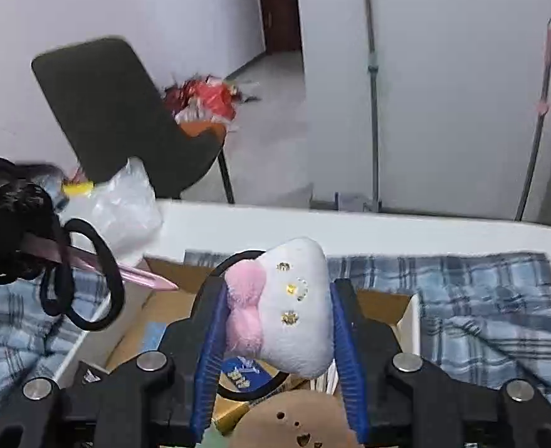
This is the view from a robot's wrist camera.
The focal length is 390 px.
1. Point to the white table.
(402,226)
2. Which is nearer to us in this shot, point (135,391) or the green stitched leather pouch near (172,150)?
not in the image
